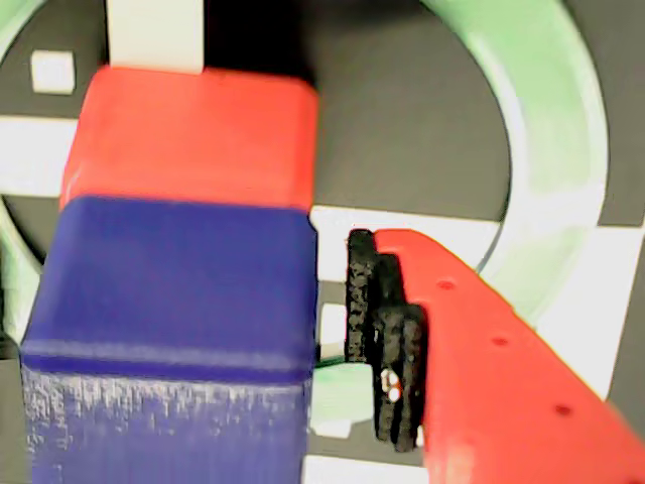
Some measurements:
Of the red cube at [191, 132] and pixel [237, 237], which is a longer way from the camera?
the red cube at [191, 132]
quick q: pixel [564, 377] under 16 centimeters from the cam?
yes
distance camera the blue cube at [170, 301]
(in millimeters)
116 millimeters
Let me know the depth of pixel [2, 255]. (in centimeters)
21.9 centimeters
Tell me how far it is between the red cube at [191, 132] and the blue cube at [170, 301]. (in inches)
1.9 inches
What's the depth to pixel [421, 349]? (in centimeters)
10.4 centimeters
